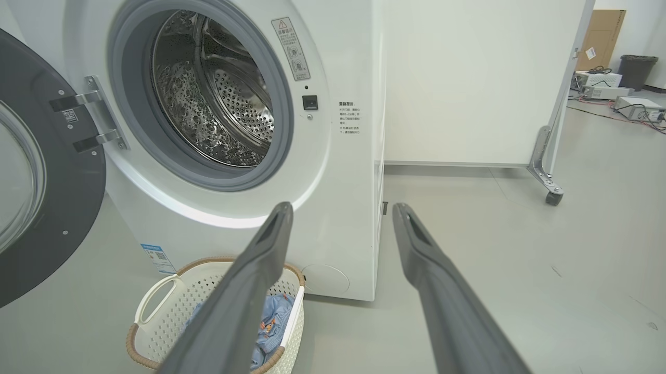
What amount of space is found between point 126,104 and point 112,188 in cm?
21.6

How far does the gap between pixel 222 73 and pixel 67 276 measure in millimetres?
820

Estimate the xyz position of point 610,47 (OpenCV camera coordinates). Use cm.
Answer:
(243.3, -119.5, 208.7)

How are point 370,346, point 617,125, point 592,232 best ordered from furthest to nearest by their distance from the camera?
point 617,125, point 592,232, point 370,346

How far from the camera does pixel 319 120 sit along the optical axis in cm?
38.2

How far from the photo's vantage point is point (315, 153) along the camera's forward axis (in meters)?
0.410

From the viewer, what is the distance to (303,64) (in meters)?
0.343

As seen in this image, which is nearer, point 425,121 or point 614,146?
point 425,121

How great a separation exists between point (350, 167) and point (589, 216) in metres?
0.889

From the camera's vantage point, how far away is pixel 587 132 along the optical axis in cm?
138.2

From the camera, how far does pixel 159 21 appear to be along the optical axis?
0.352m

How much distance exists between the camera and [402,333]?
524mm

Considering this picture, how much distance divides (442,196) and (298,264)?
2.088 feet

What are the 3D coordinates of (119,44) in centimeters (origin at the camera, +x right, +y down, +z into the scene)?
(-29.4, -19.5, 34.6)

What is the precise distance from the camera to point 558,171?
1.042 m

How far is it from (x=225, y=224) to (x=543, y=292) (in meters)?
0.728

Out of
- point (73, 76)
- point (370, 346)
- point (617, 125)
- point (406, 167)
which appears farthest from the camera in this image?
point (617, 125)

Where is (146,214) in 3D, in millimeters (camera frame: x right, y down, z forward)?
(-396, 64, 546)

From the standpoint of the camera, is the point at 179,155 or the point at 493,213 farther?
the point at 493,213

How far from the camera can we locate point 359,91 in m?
0.336

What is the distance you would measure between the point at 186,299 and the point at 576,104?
8.804 ft

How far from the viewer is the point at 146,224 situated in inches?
22.23

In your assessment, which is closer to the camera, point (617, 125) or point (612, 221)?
point (612, 221)
